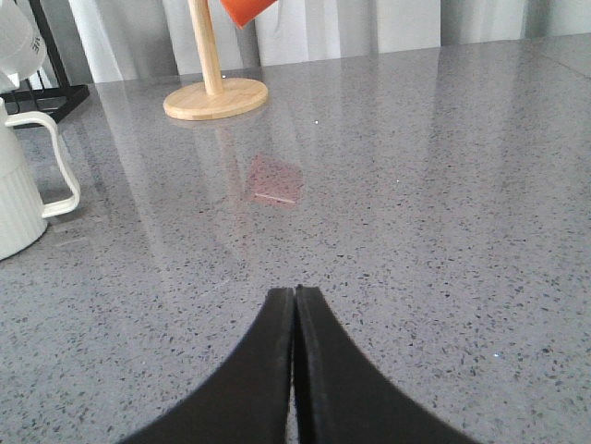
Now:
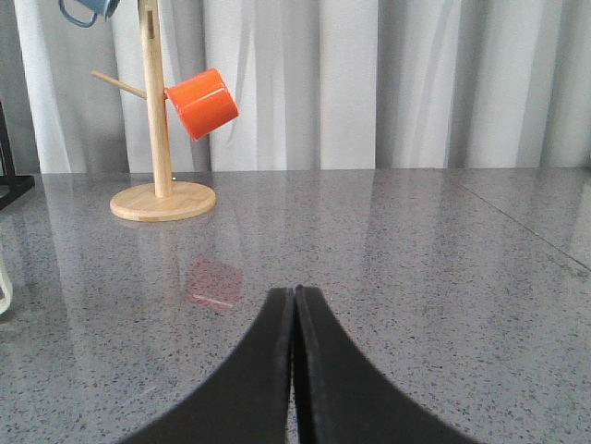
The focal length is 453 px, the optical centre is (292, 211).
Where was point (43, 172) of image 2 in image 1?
[96, 81]
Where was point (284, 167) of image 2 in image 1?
[338, 55]
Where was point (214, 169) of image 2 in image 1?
[264, 64]
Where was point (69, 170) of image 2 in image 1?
[121, 78]
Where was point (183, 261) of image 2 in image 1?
[240, 154]
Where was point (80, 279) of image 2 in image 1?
[143, 177]
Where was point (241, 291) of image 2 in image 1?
[302, 180]
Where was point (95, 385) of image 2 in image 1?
[168, 269]
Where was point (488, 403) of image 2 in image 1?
[580, 274]
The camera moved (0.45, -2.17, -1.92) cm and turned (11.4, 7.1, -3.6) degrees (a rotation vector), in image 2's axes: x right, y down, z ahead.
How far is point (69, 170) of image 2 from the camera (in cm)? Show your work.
In image 1: (121, 78)
Lens distortion: small
Corrected for the turn = (121, 78) rotated by (-11.4, -7.1, 3.6) degrees = (68, 155)
Disparity in y = 155 - 170 = -15 px
Pixels from centre = 155 - 211 = -56 px
Depth = (focal length * move down - pixels from centre * move ahead) / disparity = (453 * (-2.17) - (-56) * (-1.92)) / (-15) = (-983.01 - 107.52) / (-15) = -1090.53 / (-15) = 72.7 cm
